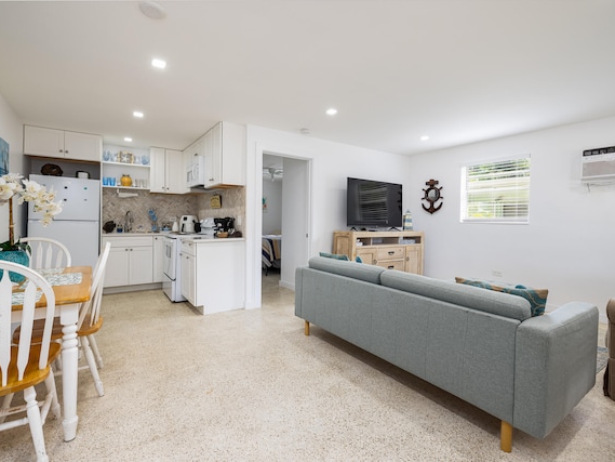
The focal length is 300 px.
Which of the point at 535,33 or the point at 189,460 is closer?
the point at 189,460

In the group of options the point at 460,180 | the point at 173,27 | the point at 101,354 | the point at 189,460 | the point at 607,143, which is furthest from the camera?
the point at 460,180

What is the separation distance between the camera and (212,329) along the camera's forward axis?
3130 mm

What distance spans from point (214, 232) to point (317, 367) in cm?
248

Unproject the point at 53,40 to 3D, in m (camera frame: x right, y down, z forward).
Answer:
(-1.76, -1.32, 2.02)

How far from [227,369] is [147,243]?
3202mm

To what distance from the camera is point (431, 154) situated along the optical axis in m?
5.35

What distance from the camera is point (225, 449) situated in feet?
4.91

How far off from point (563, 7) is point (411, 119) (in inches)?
75.8

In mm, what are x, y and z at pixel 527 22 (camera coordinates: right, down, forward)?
(1350, -1280, 1890)

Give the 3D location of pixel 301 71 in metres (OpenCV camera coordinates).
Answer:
(-0.06, -1.32, 2.49)

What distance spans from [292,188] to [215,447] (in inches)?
155

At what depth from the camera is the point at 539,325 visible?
4.77ft

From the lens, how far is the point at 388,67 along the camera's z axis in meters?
2.44

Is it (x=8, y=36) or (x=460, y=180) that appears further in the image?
(x=460, y=180)

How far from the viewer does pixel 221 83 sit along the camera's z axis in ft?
8.81

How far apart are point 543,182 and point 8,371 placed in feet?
17.6

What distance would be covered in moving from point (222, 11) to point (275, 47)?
458mm

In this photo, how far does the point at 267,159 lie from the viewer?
19.9ft

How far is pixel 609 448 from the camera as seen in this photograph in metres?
1.60

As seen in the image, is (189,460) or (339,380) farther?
(339,380)

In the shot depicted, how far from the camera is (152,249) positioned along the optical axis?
4731 millimetres

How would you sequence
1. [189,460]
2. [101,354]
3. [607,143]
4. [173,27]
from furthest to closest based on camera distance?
[607,143] > [101,354] > [173,27] > [189,460]
